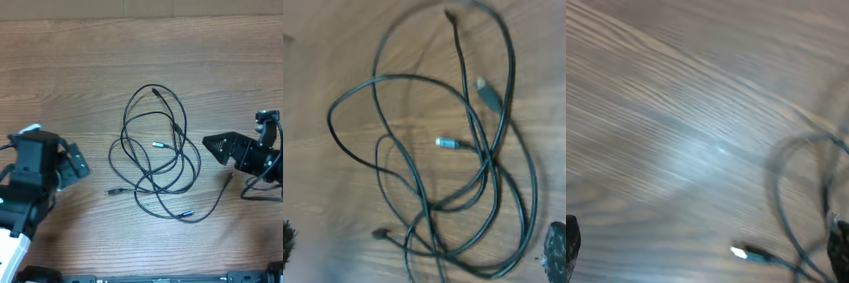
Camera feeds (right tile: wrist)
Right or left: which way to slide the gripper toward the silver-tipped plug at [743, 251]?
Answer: Right
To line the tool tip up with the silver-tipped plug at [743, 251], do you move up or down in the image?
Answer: Down
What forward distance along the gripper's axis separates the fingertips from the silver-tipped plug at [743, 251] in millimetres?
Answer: 116 millimetres
